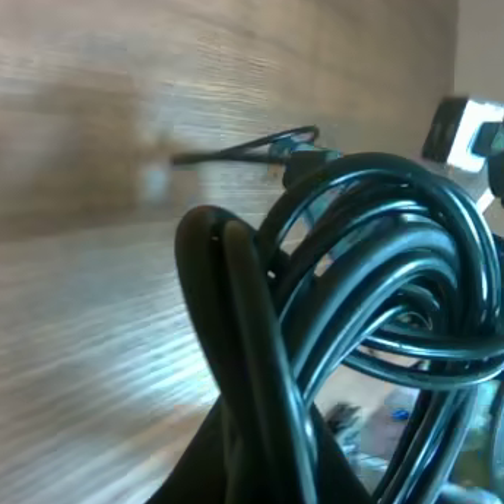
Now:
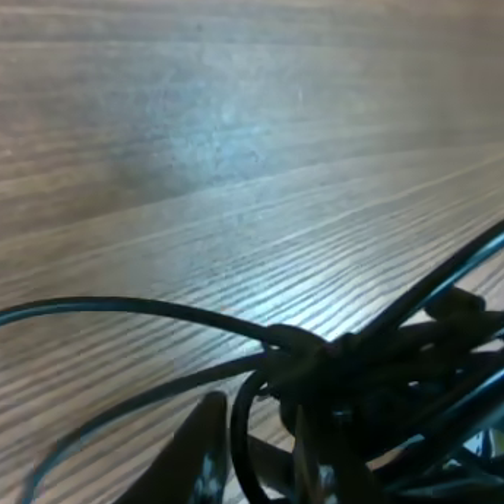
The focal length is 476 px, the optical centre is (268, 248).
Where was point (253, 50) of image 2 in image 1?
[173, 127]
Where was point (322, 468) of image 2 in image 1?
on the gripper
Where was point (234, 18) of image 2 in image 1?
[160, 104]
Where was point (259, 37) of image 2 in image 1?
[178, 118]
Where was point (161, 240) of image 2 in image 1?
[92, 259]
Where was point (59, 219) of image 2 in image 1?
[18, 234]
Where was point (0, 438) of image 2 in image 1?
out of view
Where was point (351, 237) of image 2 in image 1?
hidden
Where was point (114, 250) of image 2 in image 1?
[56, 262]
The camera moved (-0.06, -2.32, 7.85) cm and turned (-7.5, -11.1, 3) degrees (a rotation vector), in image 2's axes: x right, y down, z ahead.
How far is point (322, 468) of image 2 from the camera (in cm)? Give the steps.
In image 1: it moves with the camera, so can't triangulate
Estimated depth ≈ 6.4 cm
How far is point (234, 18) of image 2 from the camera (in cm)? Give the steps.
In image 1: (160, 104)
Lens distortion: small
Without the rotation = (160, 104) rotated by (7.5, 11.1, -3) degrees = (242, 41)
Shift in y = 41 - 18 = 23 px
Pixels from centre = 41 - 248 = -207 px
Depth = (focal length · move down - pixels from centre · move ahead) / shift = (476 · (-2.32) - (-207) · 7.85) / 23 = (-1104.32 - (-1624.95)) / 23 = 520.63 / 23 = 22.6 cm
